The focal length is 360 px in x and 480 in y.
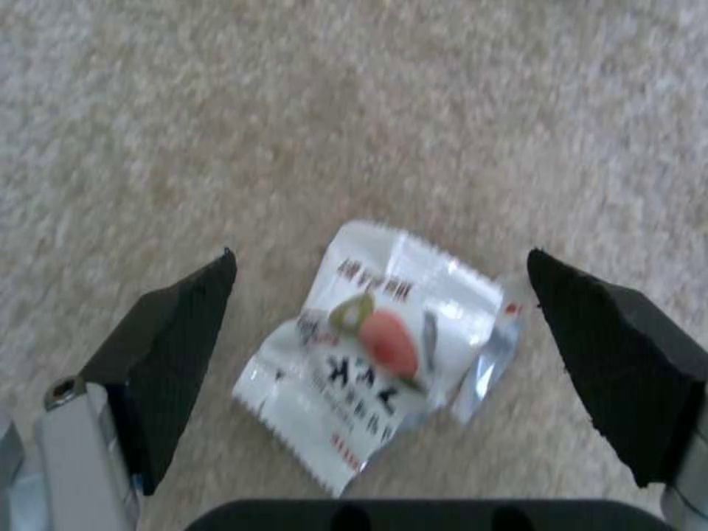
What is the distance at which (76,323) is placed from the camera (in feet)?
0.424

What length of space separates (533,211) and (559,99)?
36mm

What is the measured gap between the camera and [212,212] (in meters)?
0.134

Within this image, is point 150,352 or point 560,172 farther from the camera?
point 560,172

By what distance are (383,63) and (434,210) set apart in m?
0.048

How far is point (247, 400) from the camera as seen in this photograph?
0.121 meters

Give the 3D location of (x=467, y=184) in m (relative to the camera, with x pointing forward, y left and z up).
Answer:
(0.138, -0.044, 0.024)

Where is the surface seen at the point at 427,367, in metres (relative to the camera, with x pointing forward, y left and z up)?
(0.105, -0.021, -0.022)

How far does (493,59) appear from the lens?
0.141 m

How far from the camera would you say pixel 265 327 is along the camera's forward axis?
13.2 cm

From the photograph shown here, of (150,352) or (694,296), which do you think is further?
(694,296)

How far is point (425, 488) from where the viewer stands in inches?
5.11

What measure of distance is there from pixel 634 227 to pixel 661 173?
0.020 m

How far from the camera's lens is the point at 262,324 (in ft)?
0.433

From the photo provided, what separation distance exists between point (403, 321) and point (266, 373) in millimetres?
48

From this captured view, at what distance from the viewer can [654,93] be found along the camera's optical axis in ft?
0.464

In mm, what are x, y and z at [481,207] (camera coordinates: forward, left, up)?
(137, -49, 17)

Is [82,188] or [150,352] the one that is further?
[82,188]

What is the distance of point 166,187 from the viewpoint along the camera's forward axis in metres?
0.134

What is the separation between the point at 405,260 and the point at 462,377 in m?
0.032
